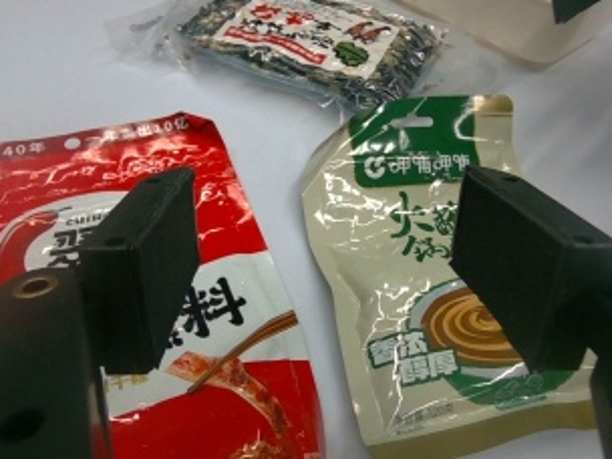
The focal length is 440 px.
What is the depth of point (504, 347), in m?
0.172
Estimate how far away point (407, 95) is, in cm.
29.6
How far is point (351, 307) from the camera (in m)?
0.193
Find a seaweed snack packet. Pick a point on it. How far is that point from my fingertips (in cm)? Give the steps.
Where the fingertips would meet: at (317, 198), depth ≈ 10.8 cm
Seaweed snack packet: at (335, 49), depth ≈ 31.5 cm
Forward = object depth - fingertip depth = 31.5 - 10.8 = 20.7 cm
Right of the fingertips ≈ 2.2 cm
Down from the fingertips ≈ -11.7 cm
Distance = √(forward² + right² + down²) = √(20.7² + 2.2² + (-11.7)²) = 23.9 cm
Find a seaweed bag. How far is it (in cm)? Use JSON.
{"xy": [449, 397], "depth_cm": 16.2}
